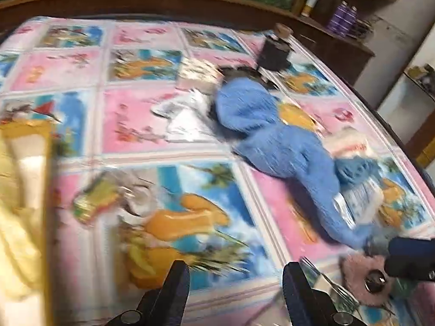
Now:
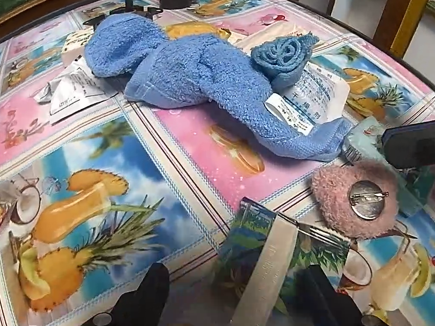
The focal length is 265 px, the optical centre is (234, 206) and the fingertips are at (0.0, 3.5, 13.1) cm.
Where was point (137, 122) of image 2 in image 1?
[238, 173]
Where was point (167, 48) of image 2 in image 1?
[281, 130]
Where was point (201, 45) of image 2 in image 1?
[305, 140]
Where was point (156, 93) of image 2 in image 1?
[261, 160]
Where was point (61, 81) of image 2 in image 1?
[184, 108]
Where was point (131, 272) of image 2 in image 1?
[224, 281]
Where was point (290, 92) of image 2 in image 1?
[347, 193]
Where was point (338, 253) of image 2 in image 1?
[350, 307]
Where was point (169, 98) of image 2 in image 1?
[269, 167]
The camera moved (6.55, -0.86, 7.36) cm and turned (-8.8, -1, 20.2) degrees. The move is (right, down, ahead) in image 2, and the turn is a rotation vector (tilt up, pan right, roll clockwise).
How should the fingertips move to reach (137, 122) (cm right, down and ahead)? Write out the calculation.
Match in image 1: (238, 173)
Lens distortion: too large to triangulate
Estimated depth ≈ 18.8 cm
Right of the camera ≈ -7.6 cm
Down from the camera ≈ -6.5 cm
From the fingertips = (right, down, depth) - fingertips = (-7.6, -6.5, 18.8) - (0.0, 3.5, 13.1) = (-7.6, -10.0, 5.7) cm
Is that point where the fingertips would close? no
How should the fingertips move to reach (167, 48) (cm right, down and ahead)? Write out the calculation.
Match in image 1: (281, 130)
Lens distortion: too large to triangulate
Estimated depth ≈ 16.8 cm
Right of the camera ≈ -5.1 cm
Down from the camera ≈ -11.9 cm
From the fingertips = (right, down, depth) - fingertips = (-5.1, -11.9, 16.8) - (0.0, 3.5, 13.1) = (-5.1, -15.4, 3.7) cm
Is that point where the fingertips would close? no
